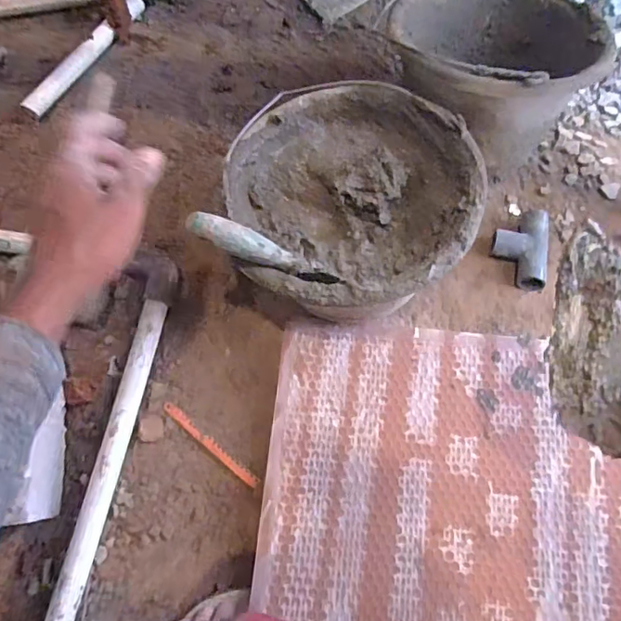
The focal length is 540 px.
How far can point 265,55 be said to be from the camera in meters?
0.792

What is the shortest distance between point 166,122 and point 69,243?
44.1 centimetres

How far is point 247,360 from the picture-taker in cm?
64.5

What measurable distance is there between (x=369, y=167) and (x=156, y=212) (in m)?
0.302

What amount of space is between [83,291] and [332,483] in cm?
33.3

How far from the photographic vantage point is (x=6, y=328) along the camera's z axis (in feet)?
1.110

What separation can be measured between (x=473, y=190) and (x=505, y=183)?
0.256m

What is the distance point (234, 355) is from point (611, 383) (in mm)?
412

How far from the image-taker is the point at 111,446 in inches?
23.04

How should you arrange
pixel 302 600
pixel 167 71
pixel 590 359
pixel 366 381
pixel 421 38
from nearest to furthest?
1. pixel 590 359
2. pixel 302 600
3. pixel 366 381
4. pixel 421 38
5. pixel 167 71

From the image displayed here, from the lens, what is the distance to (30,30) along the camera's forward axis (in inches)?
31.62

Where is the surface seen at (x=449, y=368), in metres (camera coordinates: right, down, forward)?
(0.157, 0.065, 0.607)

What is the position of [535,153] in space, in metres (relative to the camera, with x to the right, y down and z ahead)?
(0.314, -0.219, 0.738)

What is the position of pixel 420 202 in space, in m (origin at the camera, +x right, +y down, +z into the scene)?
(0.117, -0.114, 0.567)

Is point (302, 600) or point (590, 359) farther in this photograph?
point (302, 600)

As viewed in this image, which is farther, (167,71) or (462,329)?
(167,71)

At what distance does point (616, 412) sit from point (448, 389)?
0.257m

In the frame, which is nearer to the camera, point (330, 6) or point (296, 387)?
point (296, 387)

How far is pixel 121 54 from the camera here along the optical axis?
0.778 meters

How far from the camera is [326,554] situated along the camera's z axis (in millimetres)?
552

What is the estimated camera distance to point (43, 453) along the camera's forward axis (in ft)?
1.847

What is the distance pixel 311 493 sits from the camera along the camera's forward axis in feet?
1.870

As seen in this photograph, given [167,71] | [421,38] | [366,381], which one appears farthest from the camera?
[167,71]
